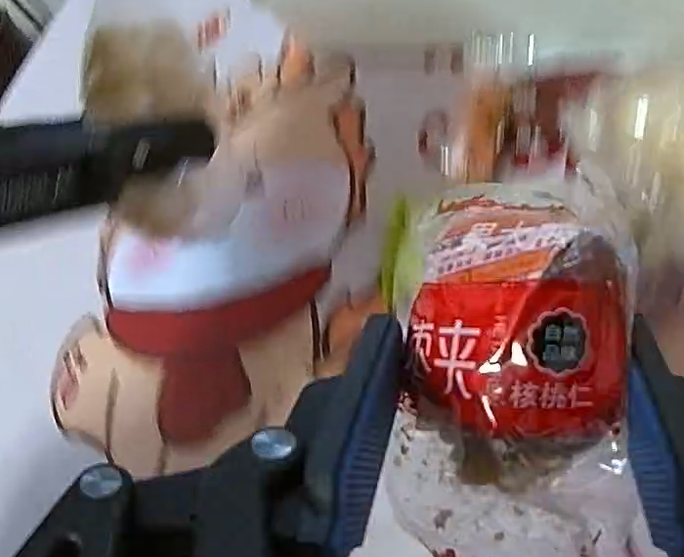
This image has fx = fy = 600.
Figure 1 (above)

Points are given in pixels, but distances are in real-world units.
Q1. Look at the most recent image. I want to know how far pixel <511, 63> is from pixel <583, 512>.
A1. About 0.216 metres.

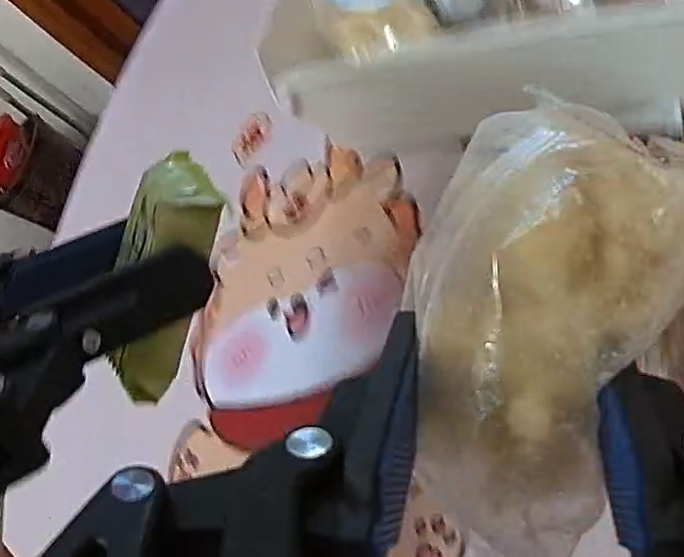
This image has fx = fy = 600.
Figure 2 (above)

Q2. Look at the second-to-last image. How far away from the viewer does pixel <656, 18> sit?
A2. About 0.200 metres.

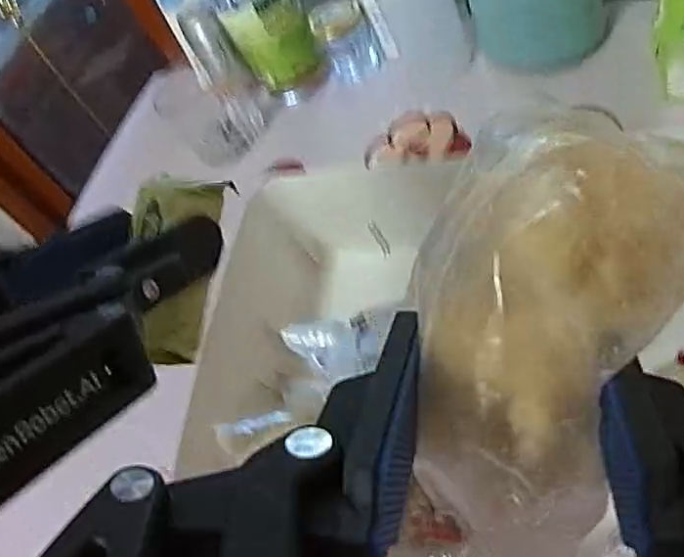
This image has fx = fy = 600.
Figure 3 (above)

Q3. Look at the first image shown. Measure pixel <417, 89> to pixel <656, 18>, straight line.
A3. About 0.123 metres.

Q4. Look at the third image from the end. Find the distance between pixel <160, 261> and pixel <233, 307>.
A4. About 0.064 metres.

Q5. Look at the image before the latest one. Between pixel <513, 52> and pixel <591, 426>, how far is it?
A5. About 0.178 metres.

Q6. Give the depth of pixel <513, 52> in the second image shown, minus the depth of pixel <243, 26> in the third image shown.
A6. -0.271 metres.

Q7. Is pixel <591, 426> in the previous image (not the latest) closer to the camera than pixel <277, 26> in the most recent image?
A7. Yes.

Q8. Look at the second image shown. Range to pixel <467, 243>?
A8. About 0.112 metres.

